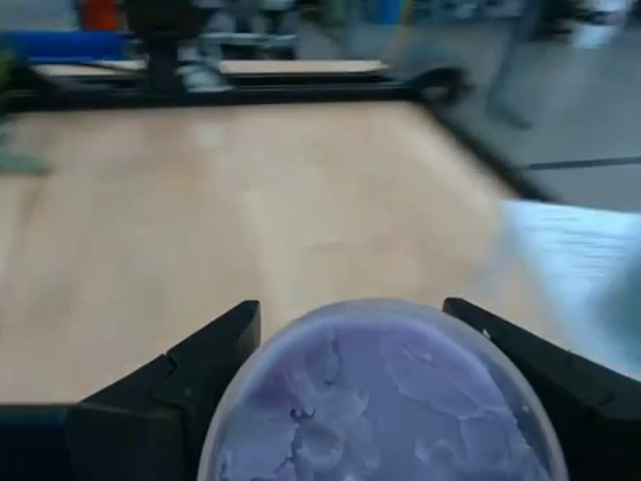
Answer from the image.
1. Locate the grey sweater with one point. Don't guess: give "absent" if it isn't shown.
absent
